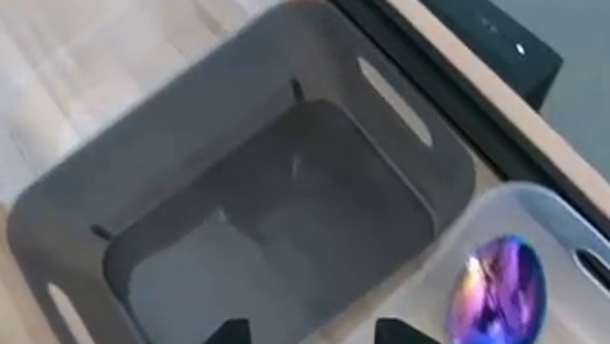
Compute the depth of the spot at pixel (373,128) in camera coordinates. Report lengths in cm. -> 35.6 centimeters
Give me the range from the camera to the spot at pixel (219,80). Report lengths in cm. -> 32.6 centimeters
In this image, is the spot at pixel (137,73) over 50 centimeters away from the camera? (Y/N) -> N
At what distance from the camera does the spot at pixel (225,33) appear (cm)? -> 40.9 centimeters
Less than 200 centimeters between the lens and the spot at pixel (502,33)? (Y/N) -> Y
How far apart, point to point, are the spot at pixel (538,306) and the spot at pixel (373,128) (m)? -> 0.130 meters
